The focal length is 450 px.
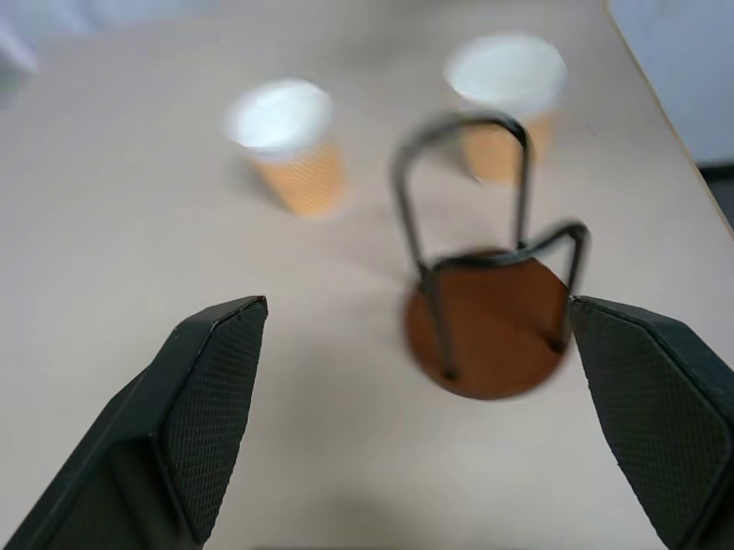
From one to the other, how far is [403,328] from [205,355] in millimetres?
232

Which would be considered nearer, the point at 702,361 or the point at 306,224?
the point at 702,361

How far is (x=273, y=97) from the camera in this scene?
1.121ft

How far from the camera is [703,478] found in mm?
62

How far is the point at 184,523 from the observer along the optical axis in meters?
0.065

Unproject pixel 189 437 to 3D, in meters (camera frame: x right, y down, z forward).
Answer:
(-0.026, 0.023, 0.065)

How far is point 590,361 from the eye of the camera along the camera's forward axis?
3.73 inches

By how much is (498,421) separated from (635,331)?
192 mm

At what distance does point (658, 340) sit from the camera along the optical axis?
0.073 meters

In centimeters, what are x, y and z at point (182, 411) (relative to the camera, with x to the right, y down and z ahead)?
(-2.6, 1.9, 6.3)

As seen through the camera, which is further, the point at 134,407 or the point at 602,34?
the point at 602,34

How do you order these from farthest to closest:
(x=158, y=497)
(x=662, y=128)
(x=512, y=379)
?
1. (x=662, y=128)
2. (x=512, y=379)
3. (x=158, y=497)

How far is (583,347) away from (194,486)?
0.265 ft

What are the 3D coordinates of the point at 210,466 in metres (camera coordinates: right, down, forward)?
(-0.025, 0.030, 0.071)

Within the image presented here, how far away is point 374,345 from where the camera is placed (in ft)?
0.960

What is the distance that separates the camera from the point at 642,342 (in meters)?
0.075

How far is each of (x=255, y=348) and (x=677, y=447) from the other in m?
0.078

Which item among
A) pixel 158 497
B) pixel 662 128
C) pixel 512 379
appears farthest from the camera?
pixel 662 128

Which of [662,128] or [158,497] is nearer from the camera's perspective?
[158,497]

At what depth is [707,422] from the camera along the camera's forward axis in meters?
0.061

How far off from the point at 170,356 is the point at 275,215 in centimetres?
32.5

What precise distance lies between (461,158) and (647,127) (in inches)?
5.70

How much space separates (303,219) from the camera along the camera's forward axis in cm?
37.5
